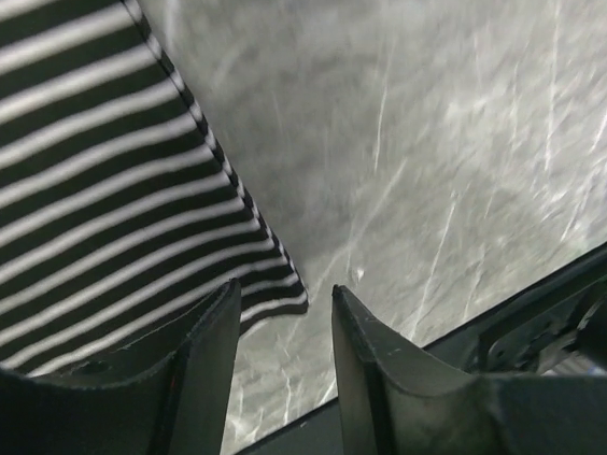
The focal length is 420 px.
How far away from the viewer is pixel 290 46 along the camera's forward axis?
0.134 metres

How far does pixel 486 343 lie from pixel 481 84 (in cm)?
15.7

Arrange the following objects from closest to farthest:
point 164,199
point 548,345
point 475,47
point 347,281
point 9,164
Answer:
point 9,164 → point 164,199 → point 475,47 → point 347,281 → point 548,345

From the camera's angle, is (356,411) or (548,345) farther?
(548,345)

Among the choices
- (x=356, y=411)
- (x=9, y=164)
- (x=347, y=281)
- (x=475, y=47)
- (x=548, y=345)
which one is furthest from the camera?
(x=548, y=345)

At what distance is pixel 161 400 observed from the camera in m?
0.068

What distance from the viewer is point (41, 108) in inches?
4.42

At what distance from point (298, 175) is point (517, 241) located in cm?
14.4

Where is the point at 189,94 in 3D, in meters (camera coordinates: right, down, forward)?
(-0.034, -0.040, 0.127)

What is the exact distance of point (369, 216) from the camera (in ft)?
0.584

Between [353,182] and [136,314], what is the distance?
0.095 meters

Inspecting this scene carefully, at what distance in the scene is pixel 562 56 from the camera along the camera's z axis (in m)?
0.186

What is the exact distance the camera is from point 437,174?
0.184m

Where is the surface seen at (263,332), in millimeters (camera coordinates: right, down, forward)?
(-17, 46, 180)

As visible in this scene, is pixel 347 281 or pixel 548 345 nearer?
pixel 347 281

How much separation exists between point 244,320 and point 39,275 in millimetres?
75

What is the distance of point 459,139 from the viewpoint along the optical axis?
0.181 metres

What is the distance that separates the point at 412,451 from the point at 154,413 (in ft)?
0.128

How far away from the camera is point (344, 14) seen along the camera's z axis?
0.137 meters

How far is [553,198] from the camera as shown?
0.750 feet

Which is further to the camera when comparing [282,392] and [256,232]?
[282,392]

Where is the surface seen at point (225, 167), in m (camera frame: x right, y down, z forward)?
(-0.026, -0.020, 0.140)

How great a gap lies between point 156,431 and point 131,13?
102 millimetres
